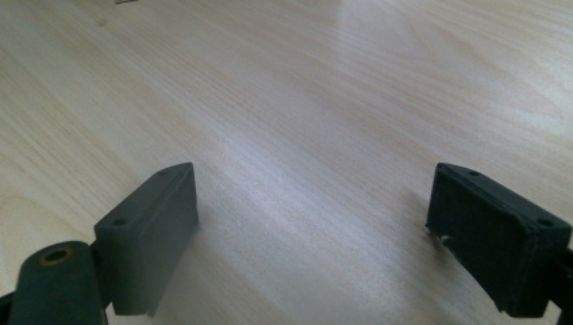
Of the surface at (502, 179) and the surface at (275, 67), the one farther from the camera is the surface at (275, 67).
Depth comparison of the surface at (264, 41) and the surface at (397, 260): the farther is the surface at (264, 41).
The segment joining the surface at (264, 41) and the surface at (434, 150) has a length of 9.6 centimetres.
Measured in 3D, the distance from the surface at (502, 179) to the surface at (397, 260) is 5.5 centimetres.
